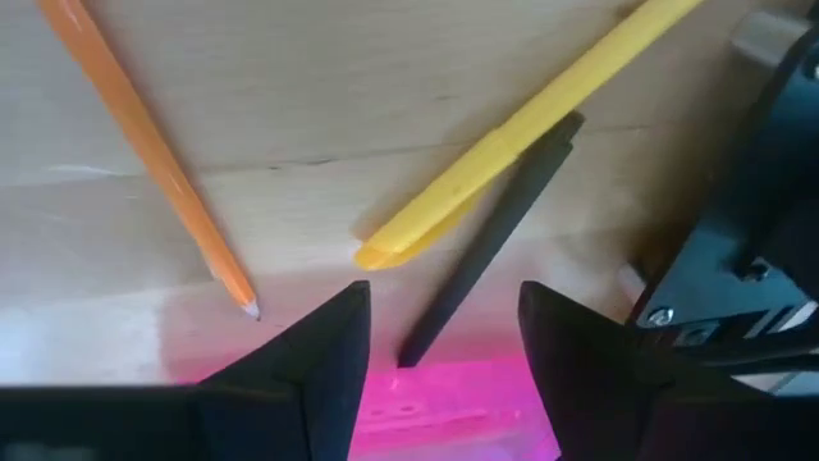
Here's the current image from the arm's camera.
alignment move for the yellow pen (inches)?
0.1 in left, 0.5 in up
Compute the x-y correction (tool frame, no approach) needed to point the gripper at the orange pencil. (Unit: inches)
3.3 in left, 2.6 in up
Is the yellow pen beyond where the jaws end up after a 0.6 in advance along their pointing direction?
Yes
